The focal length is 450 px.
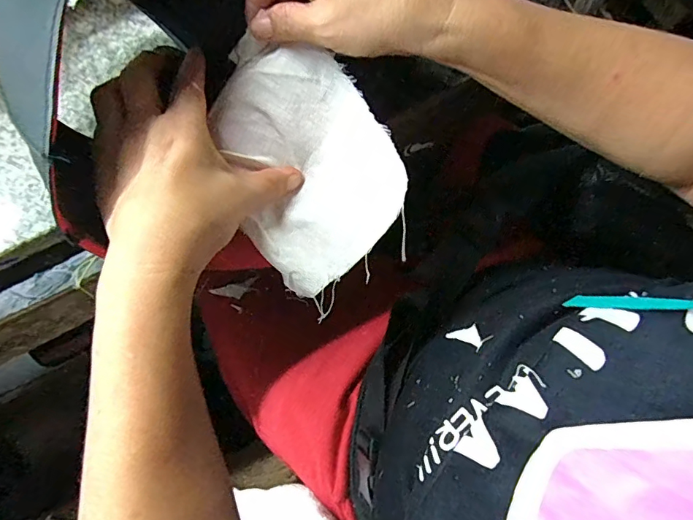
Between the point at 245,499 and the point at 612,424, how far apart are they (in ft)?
1.238

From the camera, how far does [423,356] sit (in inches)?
13.26

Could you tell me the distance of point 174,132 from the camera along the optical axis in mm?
255

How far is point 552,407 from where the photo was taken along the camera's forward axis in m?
0.224

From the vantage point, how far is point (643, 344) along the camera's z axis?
0.216 metres

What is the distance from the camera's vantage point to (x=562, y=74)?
10.31 inches

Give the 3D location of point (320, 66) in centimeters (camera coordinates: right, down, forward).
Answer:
(-1.7, -12.4, 29.0)

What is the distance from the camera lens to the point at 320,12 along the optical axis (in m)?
0.259

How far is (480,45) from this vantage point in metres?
0.255

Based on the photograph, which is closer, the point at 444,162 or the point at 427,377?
the point at 427,377

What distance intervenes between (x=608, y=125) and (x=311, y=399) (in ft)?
1.066

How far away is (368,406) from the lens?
36.6 centimetres

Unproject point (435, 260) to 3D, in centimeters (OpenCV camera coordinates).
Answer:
(7.8, 0.0, 39.9)

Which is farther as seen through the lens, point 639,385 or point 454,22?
point 454,22

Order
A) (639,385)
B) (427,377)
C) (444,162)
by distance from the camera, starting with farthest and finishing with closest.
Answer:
(444,162), (427,377), (639,385)

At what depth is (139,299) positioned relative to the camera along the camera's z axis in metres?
0.217

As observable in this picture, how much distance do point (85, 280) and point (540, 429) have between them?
0.289 metres

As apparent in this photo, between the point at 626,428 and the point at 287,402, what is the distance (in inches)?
12.05

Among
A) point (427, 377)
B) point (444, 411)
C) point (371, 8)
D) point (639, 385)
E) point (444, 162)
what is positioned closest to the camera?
point (639, 385)

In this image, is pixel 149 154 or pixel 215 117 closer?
pixel 149 154

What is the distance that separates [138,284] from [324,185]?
0.130m

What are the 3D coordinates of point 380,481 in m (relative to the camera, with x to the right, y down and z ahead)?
(0.024, 0.154, 0.317)

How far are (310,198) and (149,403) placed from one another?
0.504 feet
